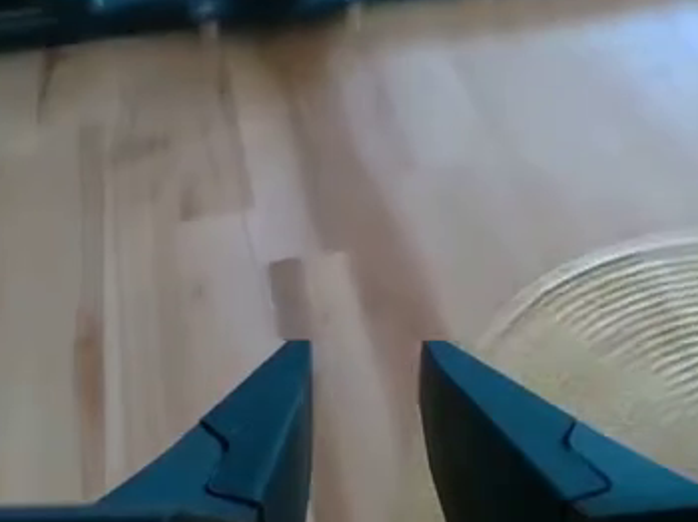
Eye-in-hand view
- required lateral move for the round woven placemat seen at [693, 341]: right
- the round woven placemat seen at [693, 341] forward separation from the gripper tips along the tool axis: 19.5 cm
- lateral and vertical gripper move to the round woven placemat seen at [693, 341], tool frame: right by 18.2 cm / down by 10.0 cm
